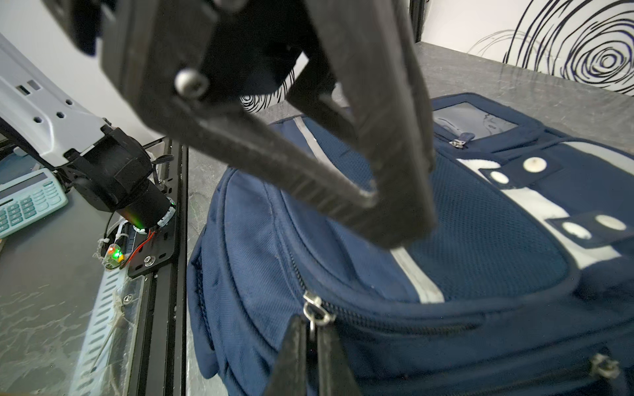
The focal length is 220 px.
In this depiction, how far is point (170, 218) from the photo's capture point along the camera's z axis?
37.8cm

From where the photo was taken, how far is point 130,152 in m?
0.305

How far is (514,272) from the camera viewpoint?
0.096 meters

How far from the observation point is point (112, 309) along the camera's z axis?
298 millimetres

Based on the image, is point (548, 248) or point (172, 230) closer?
point (548, 248)

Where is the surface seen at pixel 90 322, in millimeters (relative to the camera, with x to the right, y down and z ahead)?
(-290, 157, 293)

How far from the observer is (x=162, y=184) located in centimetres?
43.8

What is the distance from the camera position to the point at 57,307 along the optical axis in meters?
0.320

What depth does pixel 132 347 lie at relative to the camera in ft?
0.851

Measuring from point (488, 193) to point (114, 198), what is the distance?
16.05 inches

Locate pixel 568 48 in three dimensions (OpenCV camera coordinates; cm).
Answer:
(48.8, -26.0, 41.7)

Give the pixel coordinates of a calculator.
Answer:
(24, 202)

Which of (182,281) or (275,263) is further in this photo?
(182,281)

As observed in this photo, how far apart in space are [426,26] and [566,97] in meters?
0.445

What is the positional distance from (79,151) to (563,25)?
0.801 meters

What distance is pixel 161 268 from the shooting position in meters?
0.325

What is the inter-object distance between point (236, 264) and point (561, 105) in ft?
1.751
